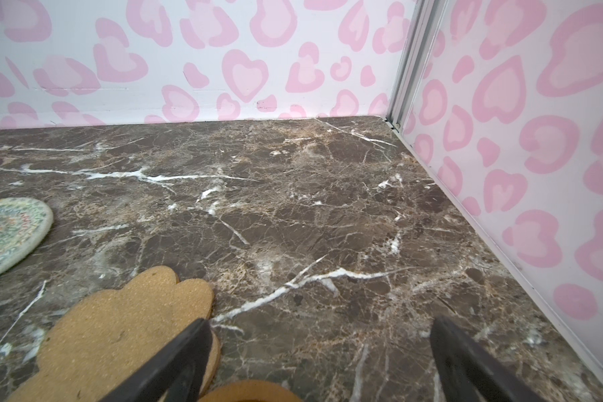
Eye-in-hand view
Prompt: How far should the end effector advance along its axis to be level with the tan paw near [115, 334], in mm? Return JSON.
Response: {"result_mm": 41}

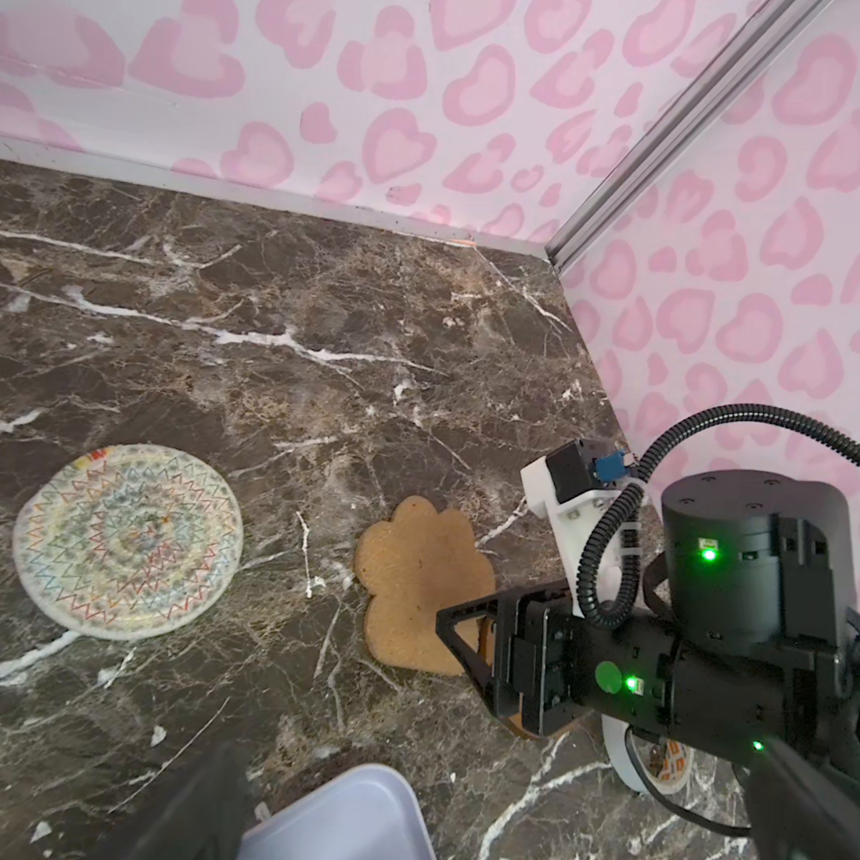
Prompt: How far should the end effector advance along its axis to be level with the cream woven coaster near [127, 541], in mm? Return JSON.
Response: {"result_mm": 184}

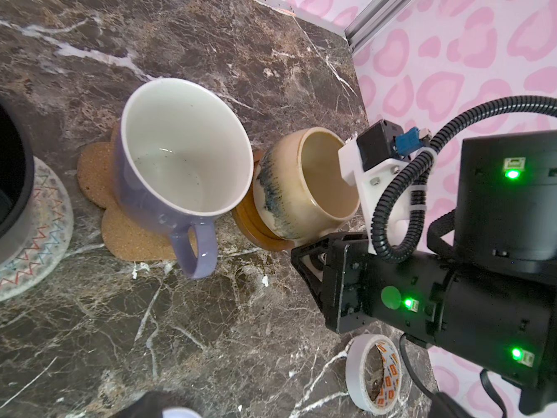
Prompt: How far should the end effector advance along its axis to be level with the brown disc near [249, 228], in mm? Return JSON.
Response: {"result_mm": 212}

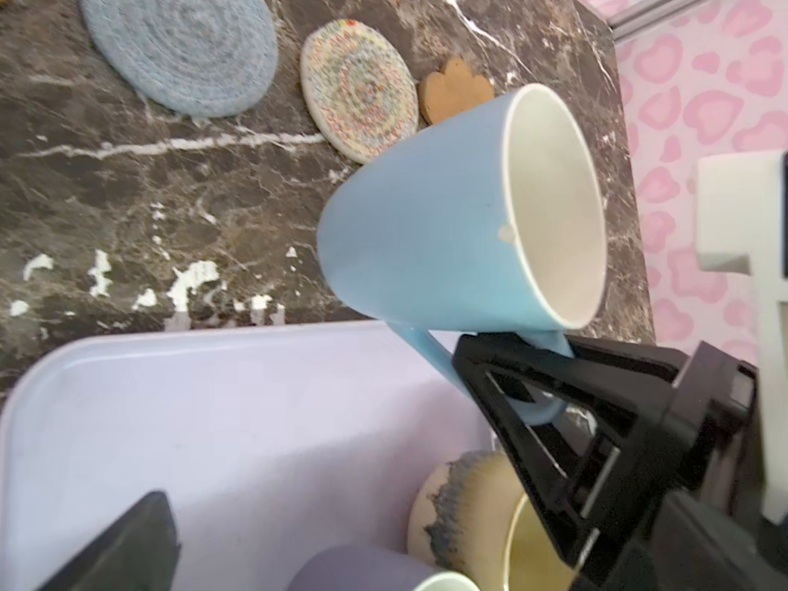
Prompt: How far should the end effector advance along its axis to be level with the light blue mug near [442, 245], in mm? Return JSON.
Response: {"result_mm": 87}

